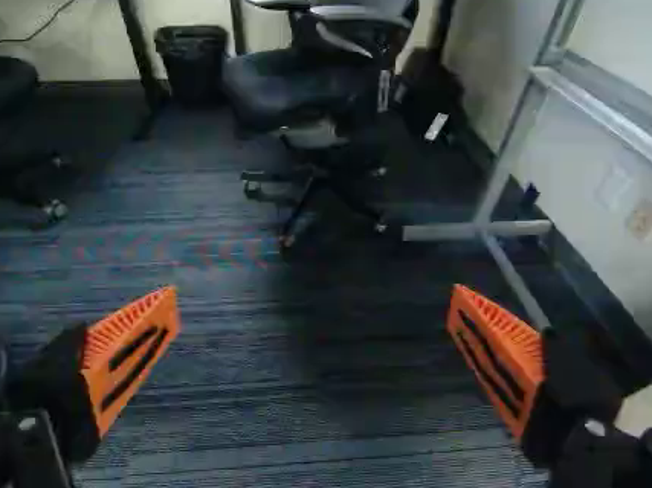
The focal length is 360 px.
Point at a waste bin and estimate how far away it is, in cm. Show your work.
Pixel: (191, 49)
Opposite edges: (191, 26), (191, 105)
Apparent size = 105 - 26 = 79 px
Real size: about 42.6 cm
Distance from the camera = focal length * real size / apparent size = 360 * 42.6 / 79 = 194.1 cm
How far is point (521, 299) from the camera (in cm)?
107.5
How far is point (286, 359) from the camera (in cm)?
102.3
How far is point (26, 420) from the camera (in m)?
0.100
